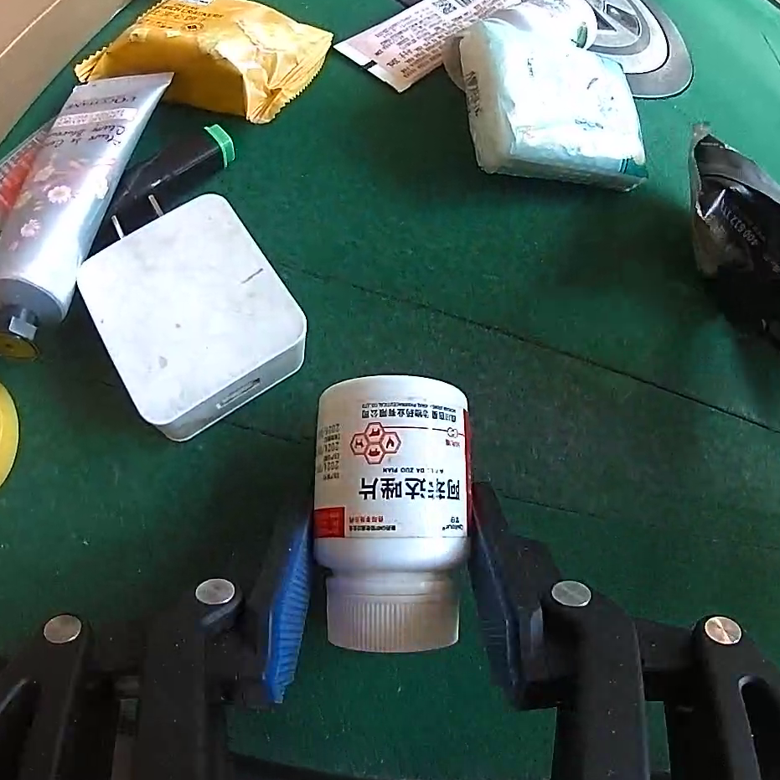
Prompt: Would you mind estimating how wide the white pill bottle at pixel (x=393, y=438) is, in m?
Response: ~0.032 metres.

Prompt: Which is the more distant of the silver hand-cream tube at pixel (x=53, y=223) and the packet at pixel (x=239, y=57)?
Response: The packet.

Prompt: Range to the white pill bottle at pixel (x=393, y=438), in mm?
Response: ~102 millimetres.

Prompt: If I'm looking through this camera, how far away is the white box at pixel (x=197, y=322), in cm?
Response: ~11.8 centimetres.

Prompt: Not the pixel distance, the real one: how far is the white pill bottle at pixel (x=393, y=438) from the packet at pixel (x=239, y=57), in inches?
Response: ~5.6 inches.

